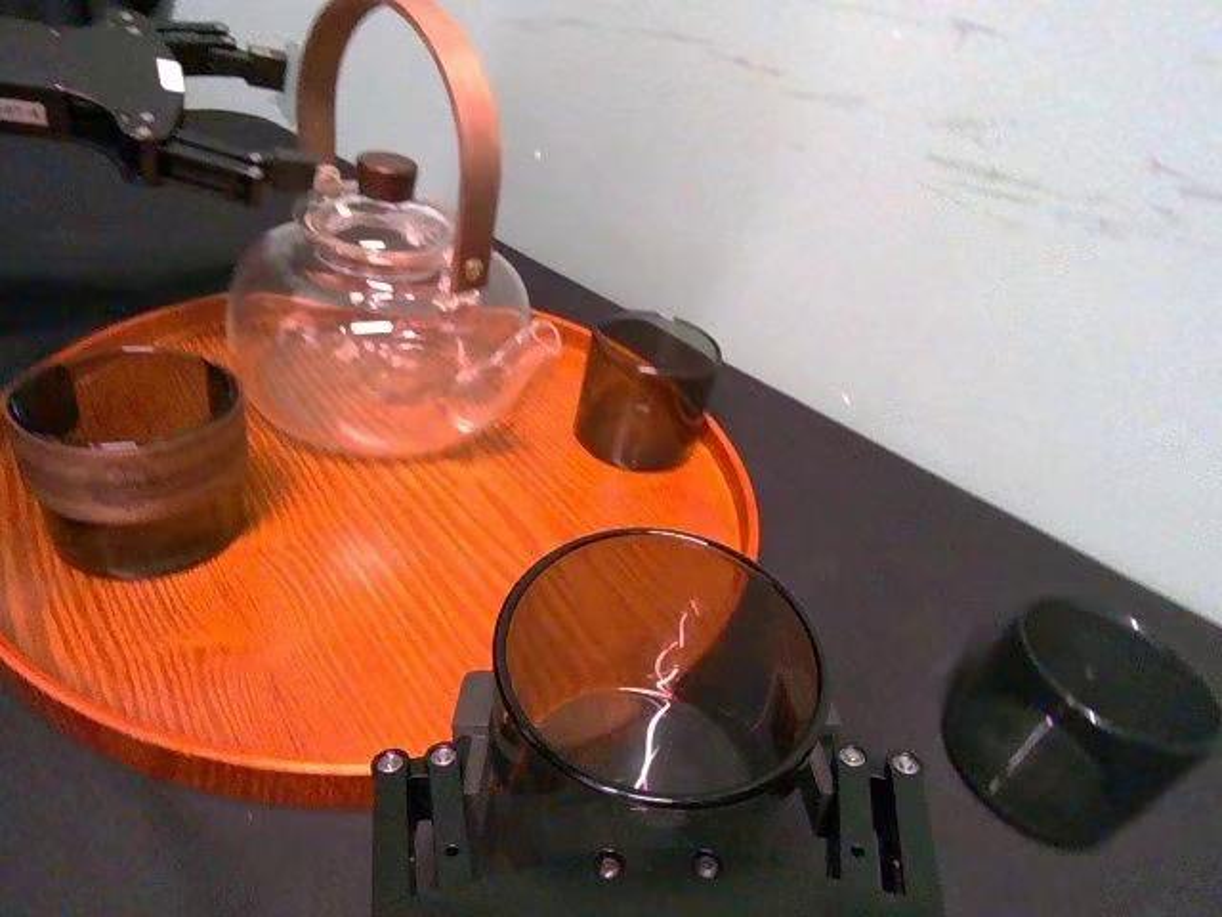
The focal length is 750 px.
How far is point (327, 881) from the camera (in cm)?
20.3
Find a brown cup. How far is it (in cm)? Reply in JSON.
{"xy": [100, 457], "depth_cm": 23.0}
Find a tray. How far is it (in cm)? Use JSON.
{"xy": [252, 673], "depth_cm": 24.6}
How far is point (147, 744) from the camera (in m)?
0.21
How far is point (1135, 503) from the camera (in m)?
0.40
